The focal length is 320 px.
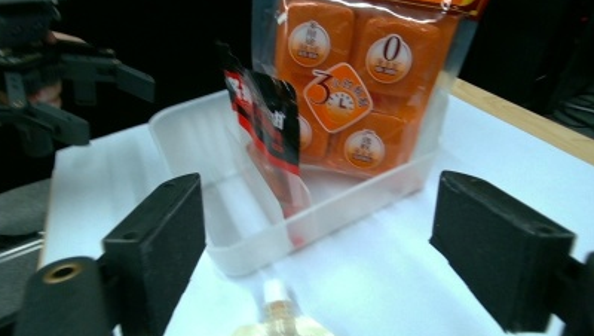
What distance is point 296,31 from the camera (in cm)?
27.4

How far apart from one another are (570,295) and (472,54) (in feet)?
5.600

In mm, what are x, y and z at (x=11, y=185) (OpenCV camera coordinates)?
(-1054, 63, 1165)

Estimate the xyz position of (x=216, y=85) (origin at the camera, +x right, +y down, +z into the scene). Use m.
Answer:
(-0.306, -0.311, 1.214)

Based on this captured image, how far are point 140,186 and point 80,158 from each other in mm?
115

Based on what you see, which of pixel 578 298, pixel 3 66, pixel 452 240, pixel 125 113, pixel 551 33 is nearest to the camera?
pixel 578 298

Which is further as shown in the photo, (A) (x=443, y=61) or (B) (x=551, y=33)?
(B) (x=551, y=33)

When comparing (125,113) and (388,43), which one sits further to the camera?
(125,113)

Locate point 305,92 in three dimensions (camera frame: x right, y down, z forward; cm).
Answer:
(0.7, -6.8, 29.2)

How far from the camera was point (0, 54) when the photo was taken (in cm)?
25.1

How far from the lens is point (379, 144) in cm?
29.1

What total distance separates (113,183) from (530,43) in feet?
5.223

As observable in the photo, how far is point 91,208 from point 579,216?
1.507 ft

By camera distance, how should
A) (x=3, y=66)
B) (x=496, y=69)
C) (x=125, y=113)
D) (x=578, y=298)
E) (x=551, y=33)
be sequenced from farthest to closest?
(x=496, y=69)
(x=551, y=33)
(x=125, y=113)
(x=3, y=66)
(x=578, y=298)

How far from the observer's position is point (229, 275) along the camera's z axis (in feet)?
0.858

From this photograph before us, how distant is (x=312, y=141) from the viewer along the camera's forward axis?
30.5 cm

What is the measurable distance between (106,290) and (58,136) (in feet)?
0.775

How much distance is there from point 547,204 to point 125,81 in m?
0.411

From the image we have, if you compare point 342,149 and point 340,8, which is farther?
point 342,149

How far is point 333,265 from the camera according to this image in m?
0.261

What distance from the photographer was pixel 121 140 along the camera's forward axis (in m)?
0.421

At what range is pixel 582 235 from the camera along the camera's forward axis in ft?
0.865

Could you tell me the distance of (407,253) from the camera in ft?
0.868
